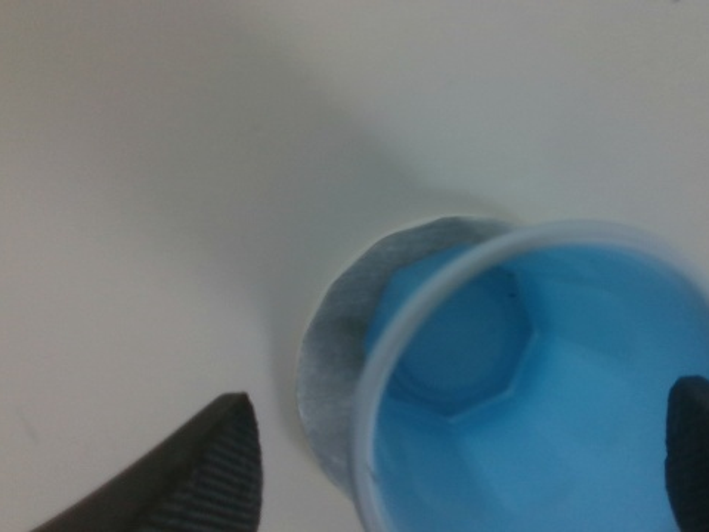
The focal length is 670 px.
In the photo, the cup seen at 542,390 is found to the right of the gripper.
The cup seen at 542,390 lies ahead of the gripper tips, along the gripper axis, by 3.0 in.
